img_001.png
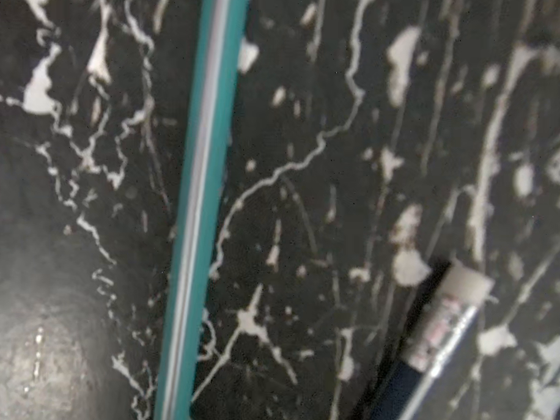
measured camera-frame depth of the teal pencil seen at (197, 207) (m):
0.075
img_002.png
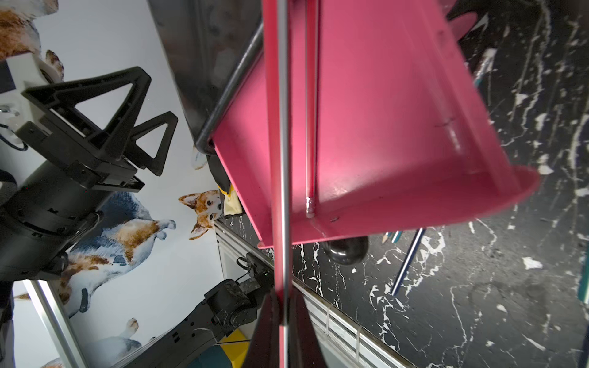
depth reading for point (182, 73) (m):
0.156
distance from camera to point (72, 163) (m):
0.170
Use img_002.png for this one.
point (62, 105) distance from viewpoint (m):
0.151
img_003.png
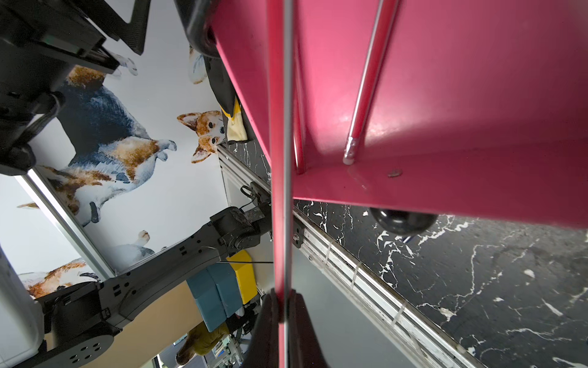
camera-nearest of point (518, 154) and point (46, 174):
point (518, 154)
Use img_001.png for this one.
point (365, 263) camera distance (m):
0.085
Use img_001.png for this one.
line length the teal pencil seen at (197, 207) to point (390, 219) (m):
0.036
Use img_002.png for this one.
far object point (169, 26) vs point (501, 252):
point (501, 252)
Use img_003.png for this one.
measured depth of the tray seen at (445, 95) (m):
0.088
